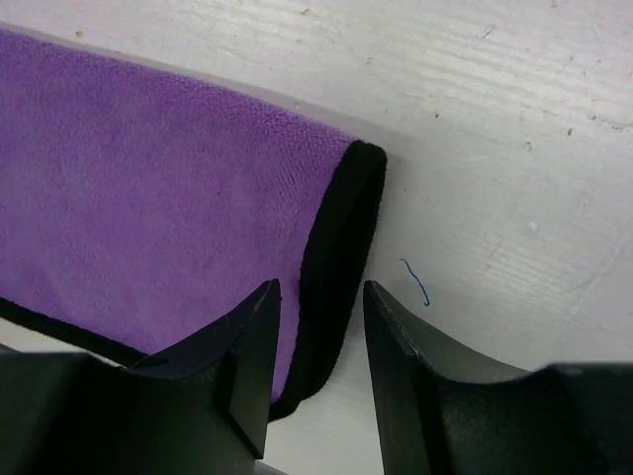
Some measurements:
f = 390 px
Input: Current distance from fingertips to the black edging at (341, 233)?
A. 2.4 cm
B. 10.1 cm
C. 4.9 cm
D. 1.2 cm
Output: A
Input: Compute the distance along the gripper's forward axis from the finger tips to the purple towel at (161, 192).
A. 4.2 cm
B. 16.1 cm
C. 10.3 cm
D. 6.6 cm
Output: A
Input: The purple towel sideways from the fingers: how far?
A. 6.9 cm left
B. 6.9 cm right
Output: A
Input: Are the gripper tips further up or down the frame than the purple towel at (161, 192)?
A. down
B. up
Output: A
